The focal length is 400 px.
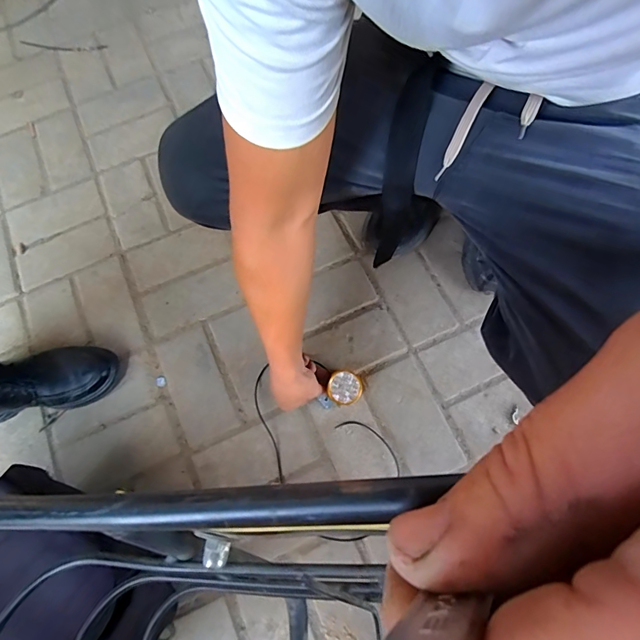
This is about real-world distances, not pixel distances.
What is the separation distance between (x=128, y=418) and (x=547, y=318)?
2.043ft

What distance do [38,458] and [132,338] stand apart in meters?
0.235

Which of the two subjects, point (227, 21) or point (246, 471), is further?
point (246, 471)

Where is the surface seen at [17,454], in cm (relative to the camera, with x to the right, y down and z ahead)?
(-48.9, 21.7, 65.0)

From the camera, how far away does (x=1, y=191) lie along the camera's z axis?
2.672ft

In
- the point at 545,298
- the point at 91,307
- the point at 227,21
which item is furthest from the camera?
the point at 91,307

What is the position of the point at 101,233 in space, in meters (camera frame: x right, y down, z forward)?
(-0.421, -0.168, 0.775)

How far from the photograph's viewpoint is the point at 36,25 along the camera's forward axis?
0.971 m

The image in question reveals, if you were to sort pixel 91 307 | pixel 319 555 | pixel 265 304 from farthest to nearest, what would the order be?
pixel 91 307 > pixel 319 555 > pixel 265 304

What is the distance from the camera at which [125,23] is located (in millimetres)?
947

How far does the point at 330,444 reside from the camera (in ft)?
2.082

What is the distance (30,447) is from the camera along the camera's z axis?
2.135 ft

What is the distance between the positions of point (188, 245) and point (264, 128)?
20.58 inches

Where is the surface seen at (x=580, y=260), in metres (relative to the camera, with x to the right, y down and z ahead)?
(0.226, -0.051, 0.348)

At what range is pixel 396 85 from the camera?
1.306 ft

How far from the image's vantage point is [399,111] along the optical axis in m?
0.391

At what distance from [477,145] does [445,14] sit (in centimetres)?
14.6

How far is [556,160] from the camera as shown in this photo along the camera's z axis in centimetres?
35.3

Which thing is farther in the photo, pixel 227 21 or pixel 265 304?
pixel 265 304

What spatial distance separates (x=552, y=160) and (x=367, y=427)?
1.451 ft

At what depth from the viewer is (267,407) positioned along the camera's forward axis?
65.6 cm

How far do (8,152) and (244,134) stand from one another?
0.840m
